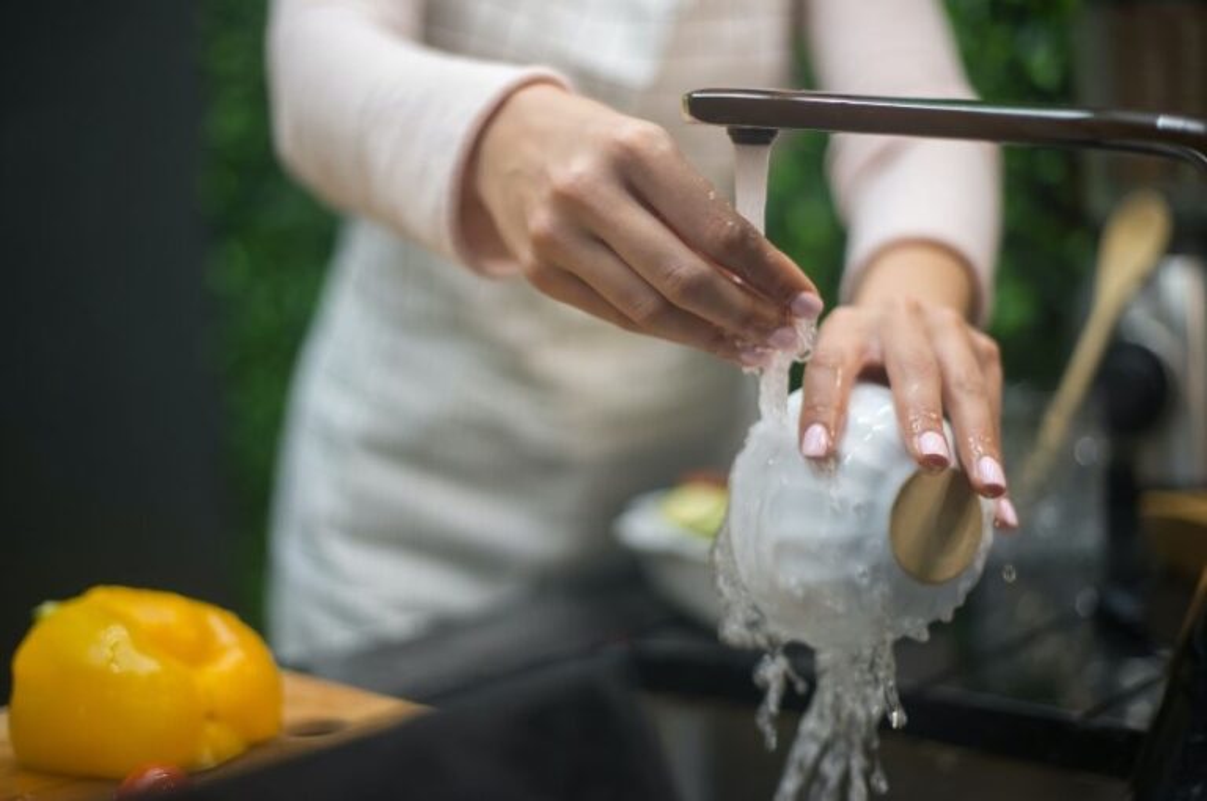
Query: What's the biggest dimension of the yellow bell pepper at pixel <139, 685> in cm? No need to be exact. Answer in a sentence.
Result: It comes to about 10 cm.
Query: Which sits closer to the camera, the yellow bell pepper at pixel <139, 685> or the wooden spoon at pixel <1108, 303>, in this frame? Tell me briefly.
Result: the yellow bell pepper
